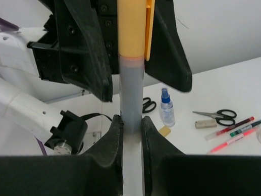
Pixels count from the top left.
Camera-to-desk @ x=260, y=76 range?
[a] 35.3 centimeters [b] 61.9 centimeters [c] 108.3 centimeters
[b] 61.9 centimeters
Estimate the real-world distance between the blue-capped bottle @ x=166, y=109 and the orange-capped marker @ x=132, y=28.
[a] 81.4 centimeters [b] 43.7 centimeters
[b] 43.7 centimeters
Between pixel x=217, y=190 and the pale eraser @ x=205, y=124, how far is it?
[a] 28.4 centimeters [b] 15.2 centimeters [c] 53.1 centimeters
[c] 53.1 centimeters
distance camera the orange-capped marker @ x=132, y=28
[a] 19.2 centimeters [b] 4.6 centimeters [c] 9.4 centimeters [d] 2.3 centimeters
[c] 9.4 centimeters
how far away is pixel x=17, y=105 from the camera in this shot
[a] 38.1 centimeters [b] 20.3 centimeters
[a] 38.1 centimeters
